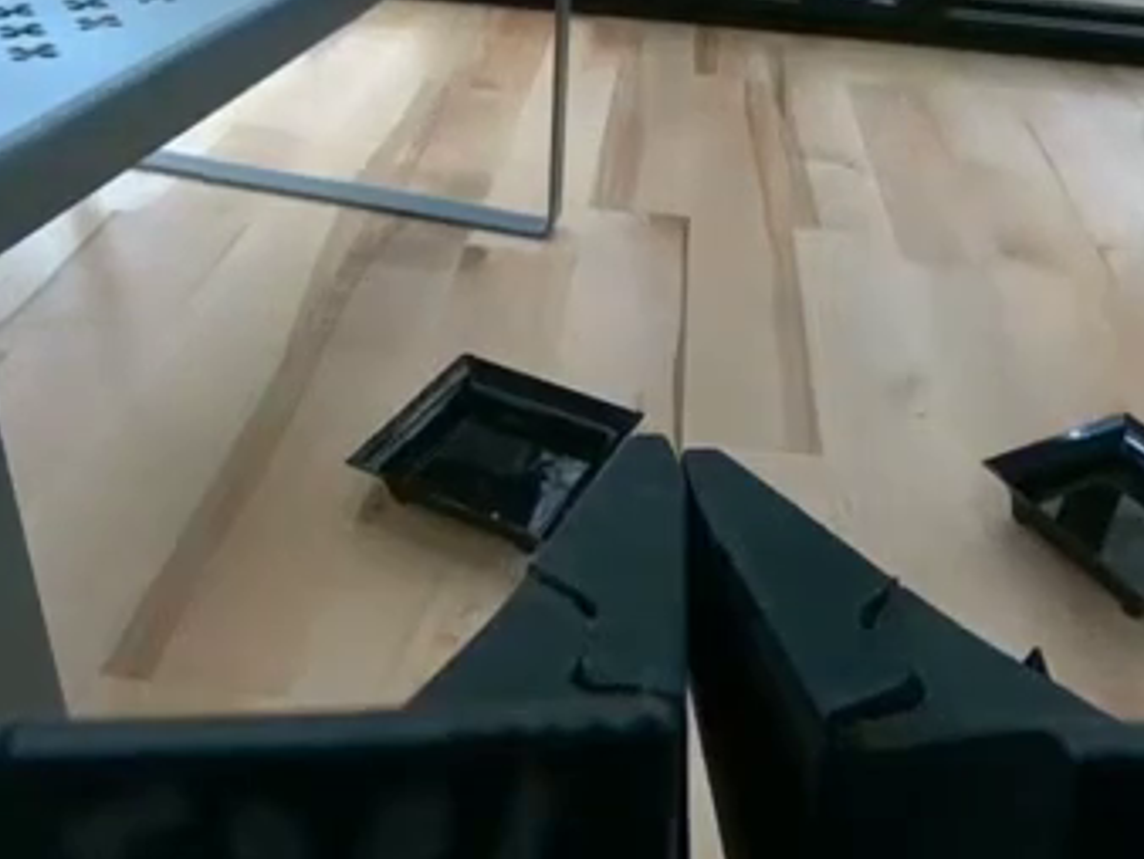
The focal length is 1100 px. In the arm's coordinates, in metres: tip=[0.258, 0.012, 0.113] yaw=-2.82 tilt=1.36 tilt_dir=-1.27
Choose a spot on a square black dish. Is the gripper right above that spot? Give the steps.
Square black dish: at (1118, 498)
Spot straight below the gripper: below the picture
Gap right in the picture: about 0.154 m
Gap up in the picture: about 0.159 m
Picture right, in the arm's axes = (cos(yaw), sin(yaw)) = (cos(-2.82), sin(-2.82)) = (-0.949, -0.316)
Picture up, in the arm's axes = (-sin(yaw), cos(yaw)) = (0.316, -0.949)
Move = gap right * picture right + gap up * picture up = 0.154 * (-0.949, -0.316) + 0.159 * (0.316, -0.949) = (-0.096, -0.200) m
Target = tip + move = (0.258, 0.012) + (-0.096, -0.200) = (0.162, -0.188) m
Distance to move = sqrt((-0.096)^2 + (-0.200)^2) = 0.222 m
Lined up (within 0.02 m)? 0.222 >= 0.02, so no
